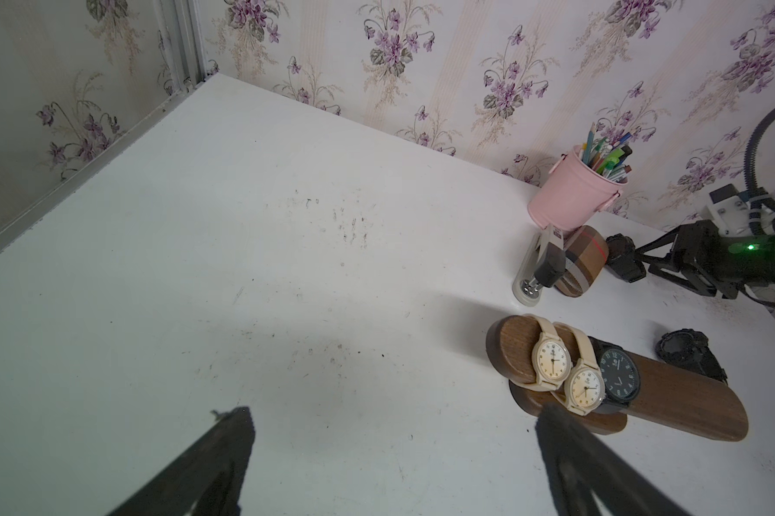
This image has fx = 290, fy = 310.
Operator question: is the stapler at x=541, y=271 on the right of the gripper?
yes
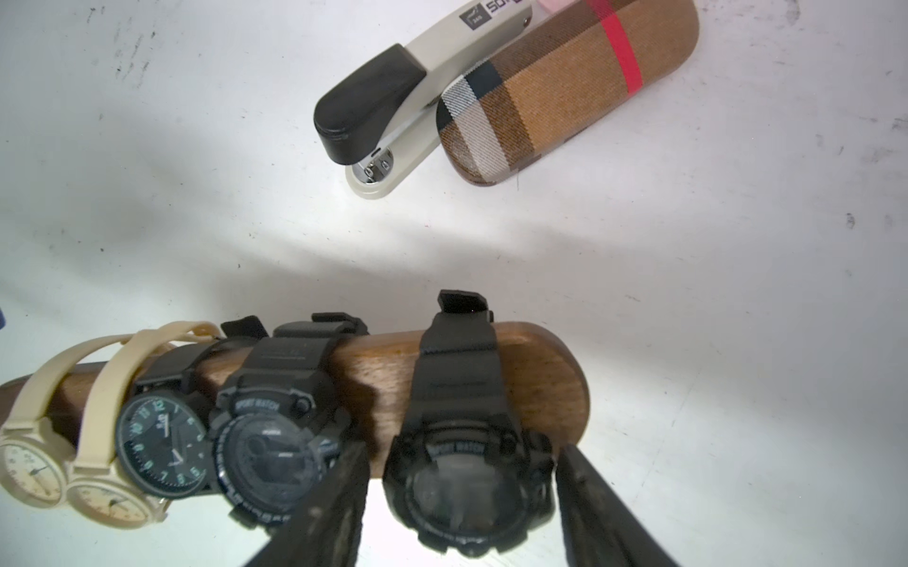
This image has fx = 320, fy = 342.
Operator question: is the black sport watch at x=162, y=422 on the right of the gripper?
no
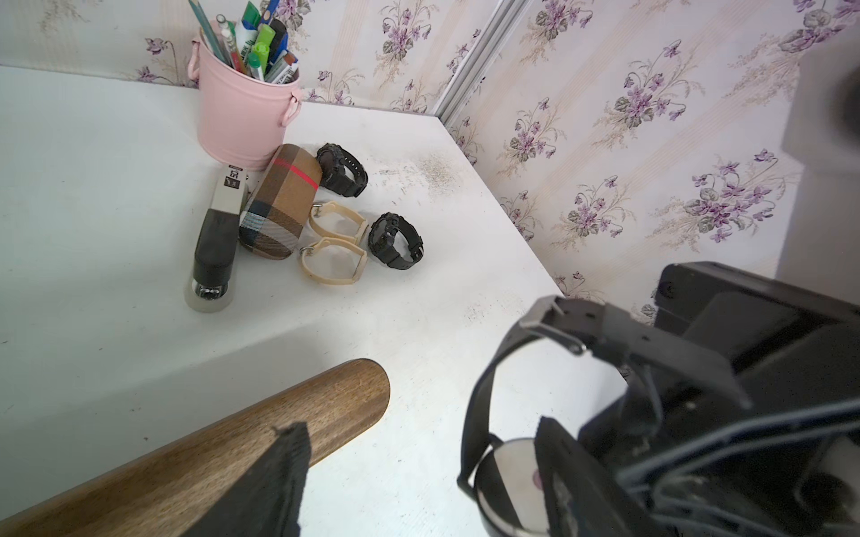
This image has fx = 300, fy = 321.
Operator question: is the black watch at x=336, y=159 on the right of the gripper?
no
